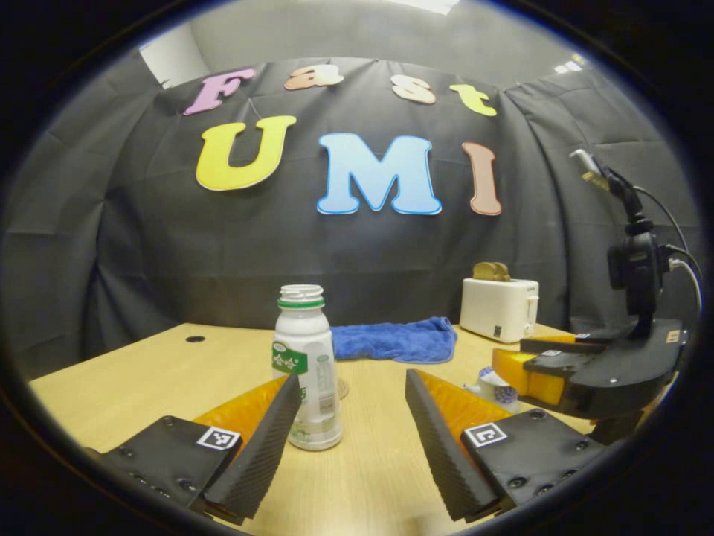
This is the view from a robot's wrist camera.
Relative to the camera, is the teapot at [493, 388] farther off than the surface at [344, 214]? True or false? False
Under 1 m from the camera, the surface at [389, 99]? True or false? True
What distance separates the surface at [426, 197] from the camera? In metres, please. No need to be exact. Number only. 0.67
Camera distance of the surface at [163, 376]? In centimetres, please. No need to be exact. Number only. 29
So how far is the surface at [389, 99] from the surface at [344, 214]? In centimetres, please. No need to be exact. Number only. 57
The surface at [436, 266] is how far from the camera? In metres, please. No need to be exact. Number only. 0.67
